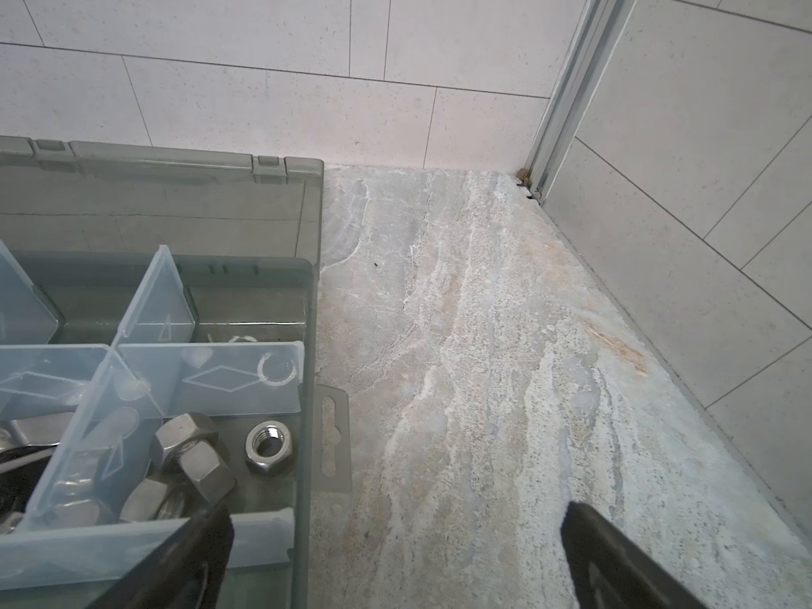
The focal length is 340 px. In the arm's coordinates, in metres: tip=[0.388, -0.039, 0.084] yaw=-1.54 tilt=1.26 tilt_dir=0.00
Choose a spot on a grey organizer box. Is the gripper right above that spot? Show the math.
Grey organizer box: pixel (128, 337)
Going straight down, the gripper lands at: (372, 584)
Gap right in the picture: about -0.108 m
Gap up in the picture: about 0.067 m
Picture right, in the arm's axes = (cos(yaw), sin(yaw)) = (cos(-1.54), sin(-1.54)) = (0.031, -1.000)
Picture up, in the arm's axes = (-sin(yaw), cos(yaw)) = (1.000, 0.031)
Move = gap right * picture right + gap up * picture up = -0.108 * (0.031, -1.000) + 0.067 * (1.000, 0.031) = (0.064, 0.110) m
New position = tip + move = (0.388, -0.039) + (0.064, 0.110) = (0.452, 0.071) m
Distance to move = sqrt(0.064^2 + 0.110^2) = 0.127 m
Lined up (within 0.02 m)? 0.127 >= 0.02, so no
